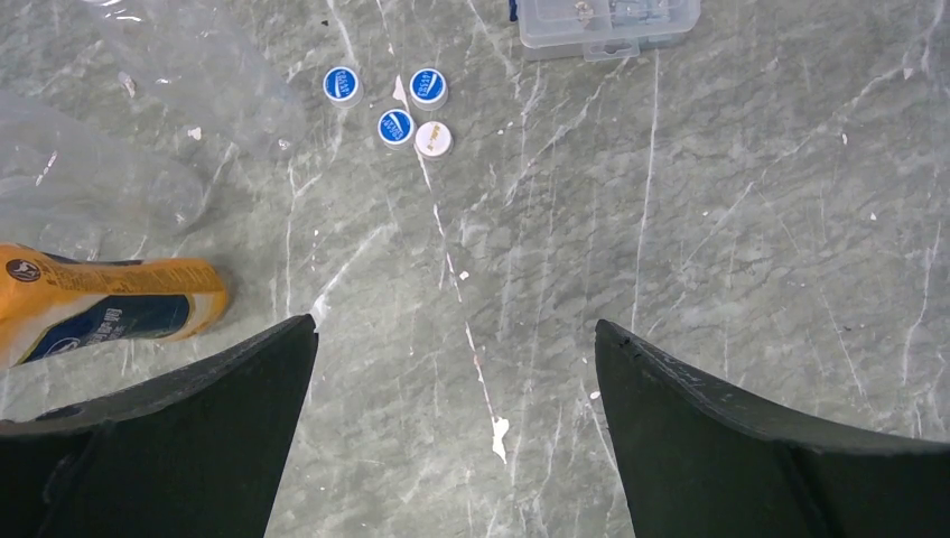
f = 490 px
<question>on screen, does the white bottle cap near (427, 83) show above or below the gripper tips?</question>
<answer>above</answer>
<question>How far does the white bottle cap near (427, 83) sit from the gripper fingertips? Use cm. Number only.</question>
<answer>29.6</answer>
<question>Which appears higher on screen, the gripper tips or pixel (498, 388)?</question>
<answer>the gripper tips</answer>
